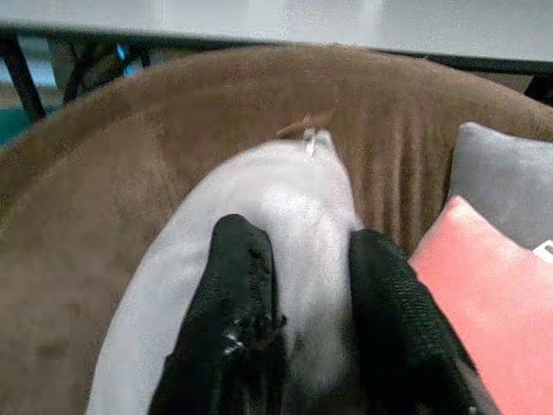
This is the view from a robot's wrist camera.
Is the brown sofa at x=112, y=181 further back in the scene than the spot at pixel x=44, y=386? yep
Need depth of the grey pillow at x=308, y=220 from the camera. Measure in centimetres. 8.3 centimetres
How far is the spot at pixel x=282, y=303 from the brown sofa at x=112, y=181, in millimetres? 344 millimetres
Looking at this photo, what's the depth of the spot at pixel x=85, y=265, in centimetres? 33.6 centimetres
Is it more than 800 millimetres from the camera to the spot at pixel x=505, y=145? nope
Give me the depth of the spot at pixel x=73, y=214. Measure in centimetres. 34.3 centimetres
